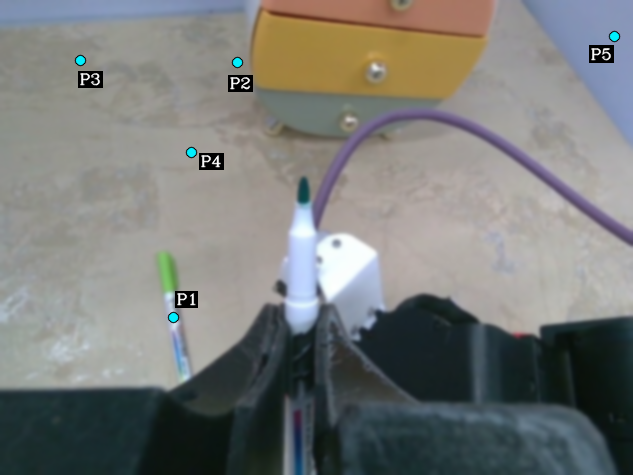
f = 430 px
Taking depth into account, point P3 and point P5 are 80 centimeters apart.
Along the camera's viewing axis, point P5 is 68 centimeters out.
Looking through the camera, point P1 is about 39 centimeters away.
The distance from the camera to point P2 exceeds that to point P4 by 7 centimeters.
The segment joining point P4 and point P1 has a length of 19 centimeters.
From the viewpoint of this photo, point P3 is 50 centimeters away.
